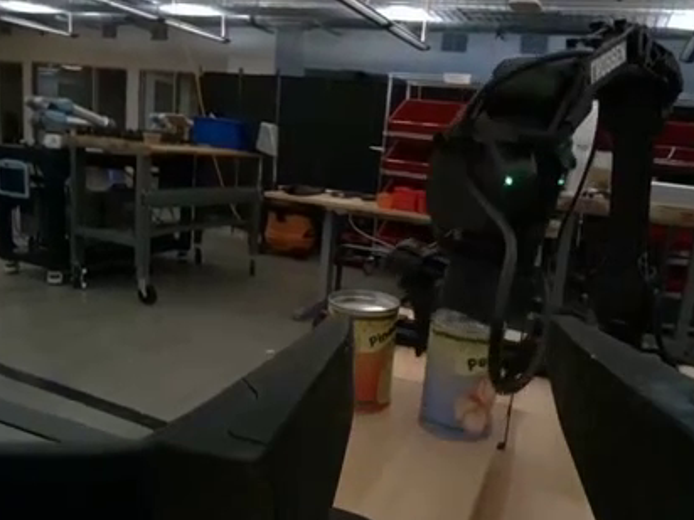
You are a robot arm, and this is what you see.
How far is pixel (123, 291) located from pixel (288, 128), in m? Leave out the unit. 1.64
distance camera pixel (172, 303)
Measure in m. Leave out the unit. 3.65
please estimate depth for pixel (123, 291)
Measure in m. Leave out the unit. 3.82
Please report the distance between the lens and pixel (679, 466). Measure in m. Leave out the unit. 0.06
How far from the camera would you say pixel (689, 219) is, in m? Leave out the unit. 2.32
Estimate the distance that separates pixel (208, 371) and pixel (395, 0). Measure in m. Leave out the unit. 3.63
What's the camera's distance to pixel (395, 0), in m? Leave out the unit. 4.74
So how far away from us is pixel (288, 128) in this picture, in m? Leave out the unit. 4.20
